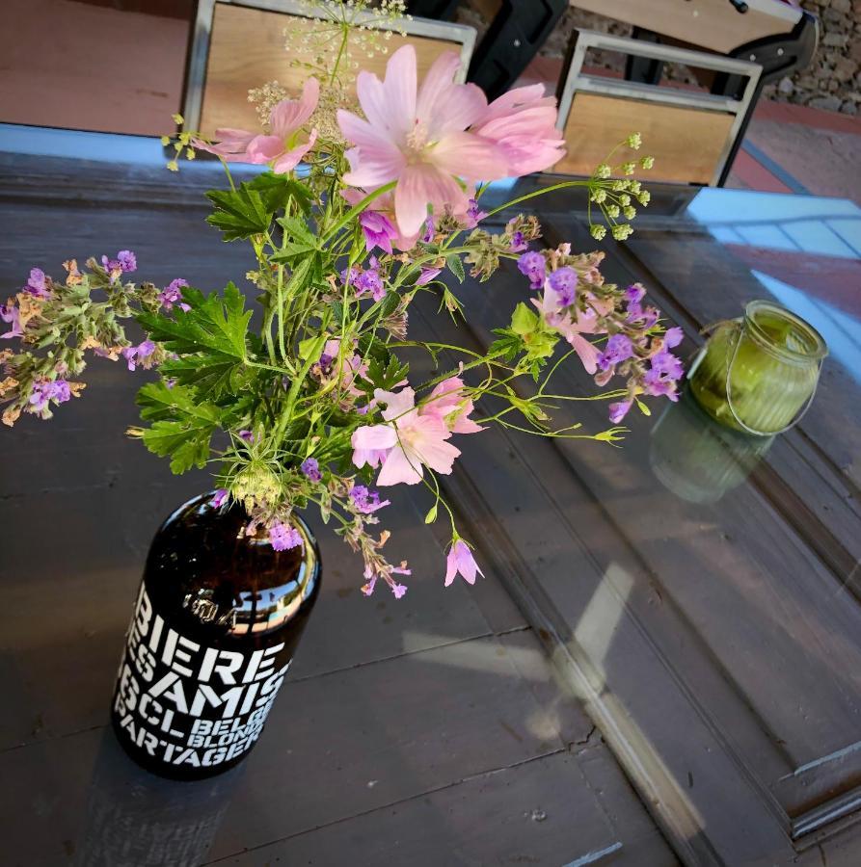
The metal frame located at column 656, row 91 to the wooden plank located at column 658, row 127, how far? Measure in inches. 3.6 in
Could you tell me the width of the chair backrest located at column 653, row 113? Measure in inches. 16.3 in
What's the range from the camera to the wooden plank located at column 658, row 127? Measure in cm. 339.7 cm
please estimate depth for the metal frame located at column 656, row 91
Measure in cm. 333.5 cm
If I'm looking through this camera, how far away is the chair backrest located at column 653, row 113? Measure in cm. 337.1 cm
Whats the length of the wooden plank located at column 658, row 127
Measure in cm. 36.4 cm
